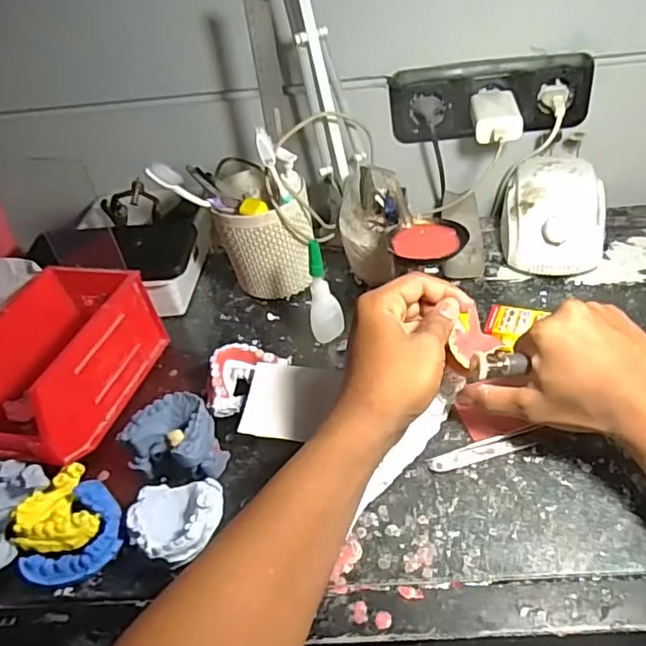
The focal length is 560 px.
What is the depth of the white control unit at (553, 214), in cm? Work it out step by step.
Edge pixels: (551, 150), (551, 277)
True span ≈ 13.9 cm
Span in the image = 277 - 150 = 127 px
Distance from the camera = focal length × true span / span in the image = 560 × 13.9 / 127 = 61.3 cm
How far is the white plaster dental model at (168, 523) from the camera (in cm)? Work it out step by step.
Edge pixels: (125, 517), (222, 517)
True span ≈ 7.2 cm
Span in the image = 222 - 125 = 97 px
Distance from the camera = focal length × true span / span in the image = 560 × 7.2 / 97 = 41.6 cm
